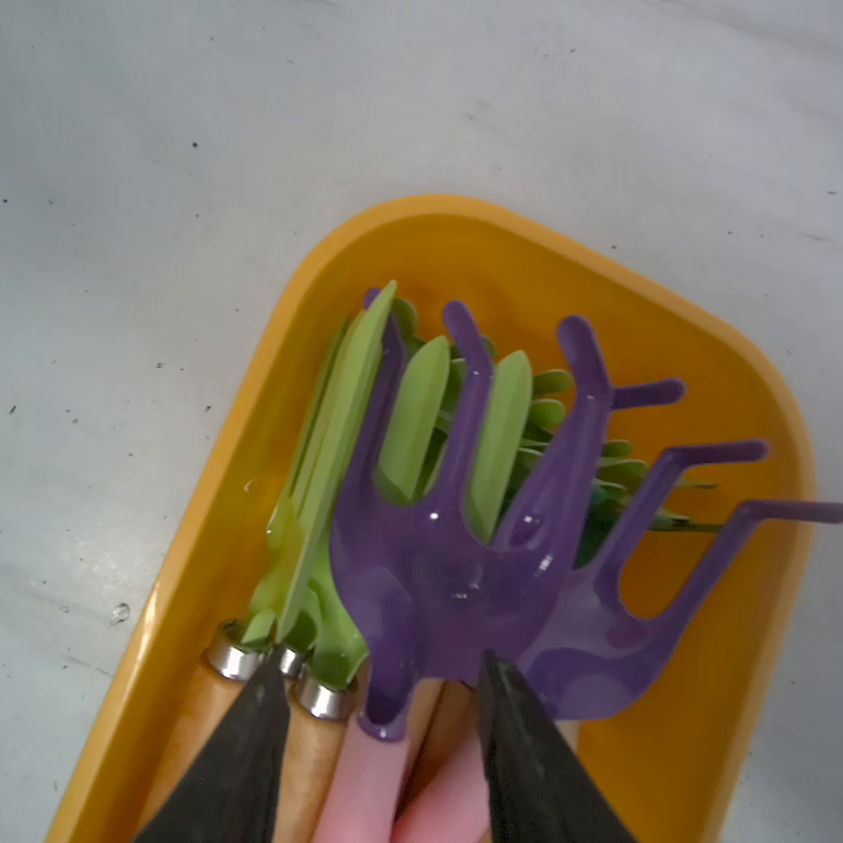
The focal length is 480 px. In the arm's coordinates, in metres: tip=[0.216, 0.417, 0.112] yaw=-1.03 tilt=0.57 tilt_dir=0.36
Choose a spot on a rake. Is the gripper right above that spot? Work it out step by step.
Rake: at (430, 570)
Going straight down, the gripper lands at: (376, 627)
Error right in the picture: about 0.015 m
Error up in the picture: about 0.015 m
Picture right, in the arm's axes = (cos(yaw), sin(yaw)) = (cos(-1.03), sin(-1.03)) = (0.515, -0.857)
Picture up, in the arm's axes = (-sin(yaw), cos(yaw)) = (0.857, 0.515)
Move = error right * picture right + error up * picture up = 0.015 * (0.515, -0.857) + 0.015 * (0.857, 0.515) = (0.021, -0.005) m
New position = tip + move = (0.216, 0.417) + (0.021, -0.005) = (0.237, 0.412) m
Length of the move = sqrt(0.021^2 + (-0.005)^2) = 0.022 m
Lined up (within 0.02 m)? 0.022 >= 0.02, so no
